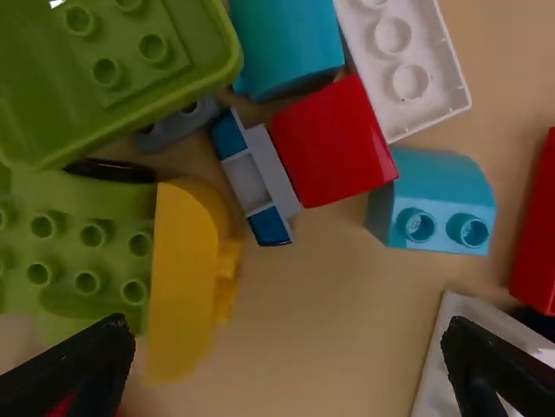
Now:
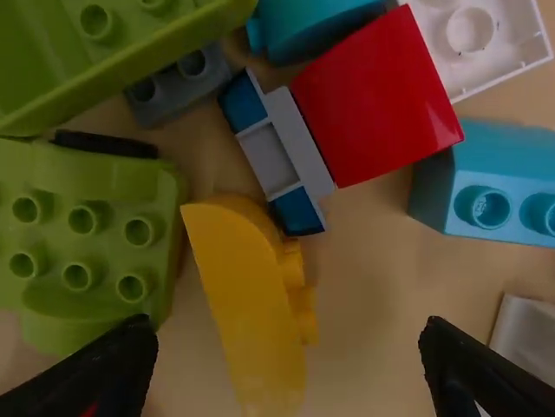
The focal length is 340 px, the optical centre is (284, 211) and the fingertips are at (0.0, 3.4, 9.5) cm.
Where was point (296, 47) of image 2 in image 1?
[272, 94]
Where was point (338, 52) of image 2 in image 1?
[304, 105]
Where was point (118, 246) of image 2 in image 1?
[123, 257]
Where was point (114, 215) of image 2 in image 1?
[118, 230]
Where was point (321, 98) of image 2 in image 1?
[290, 137]
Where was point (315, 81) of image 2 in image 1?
[286, 125]
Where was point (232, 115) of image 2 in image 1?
[218, 144]
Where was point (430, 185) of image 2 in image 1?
[379, 206]
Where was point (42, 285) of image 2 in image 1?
[55, 291]
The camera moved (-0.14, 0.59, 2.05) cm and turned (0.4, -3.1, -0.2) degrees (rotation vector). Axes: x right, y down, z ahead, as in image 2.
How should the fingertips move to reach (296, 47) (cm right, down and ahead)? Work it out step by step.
In image 1: (272, 94)
Lens distortion: small
With the camera's turn undone = (272, 94) rotated by (-0.4, 3.1, 0.2) degrees = (291, 97)
Shift in y = 97 - 47 = 50 px
Pixels from centre = 97 - 211 = -114 px
Depth = (focal length * move down - pixels from centre * move ahead) / shift = (340 * 0.59 - (-114) * 2.05) / 50 = (200.6 - (-233.7)) / 50 = 434.3 / 50 = 8.7 cm
Right of the camera = (x - centre x) * depth / focal length = (296 - 284) * 8.7 / 340 = 0.3 cm
Down from the camera = (y - centre y) * depth / focal length = (47 - 211) * 8.7 / 340 = -4.2 cm
From the fingertips = (right, down, depth) - fingertips = (0.3, -4.2, 8.7) - (0.0, 3.4, 9.5) = (0.3, -7.6, -0.8) cm
Between the fingers? no
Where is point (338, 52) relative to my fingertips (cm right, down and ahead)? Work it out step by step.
In image 1: (304, 105)
Lens distortion: small
With the camera's turn undone = (304, 105) rotated by (-0.4, 3.1, 0.2) degrees = (323, 107)
Shift in y = 107 - 52 = 55 px
Pixels from centre = 107 - 211 = -104 px
Depth = (focal length * move down - pixels from centre * move ahead) / shift = (340 * 0.59 - (-104) * 2.05) / 55 = (200.6 - (-213.2)) / 55 = 413.8 / 55 = 7.5 cm
Right of the camera = (x - centre x) * depth / focal length = (338 - 284) * 7.5 / 340 = 1.2 cm
Down from the camera = (y - centre y) * depth / focal length = (52 - 211) * 7.5 / 340 = -3.5 cm
From the fingertips = (right, down, depth) - fingertips = (1.2, -3.5, 7.5) - (0.0, 3.4, 9.5) = (1.2, -6.9, -2.0) cm
Between the fingers? no
